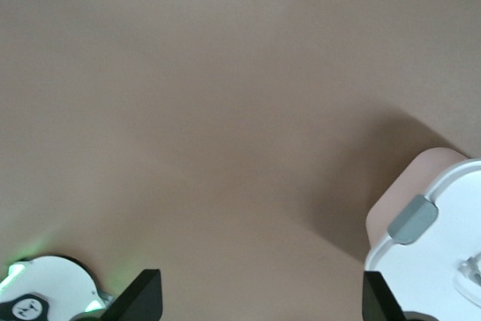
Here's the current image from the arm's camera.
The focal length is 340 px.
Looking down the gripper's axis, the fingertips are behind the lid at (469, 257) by 27 centimeters.
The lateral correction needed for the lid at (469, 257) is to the right.
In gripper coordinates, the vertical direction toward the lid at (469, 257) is down.
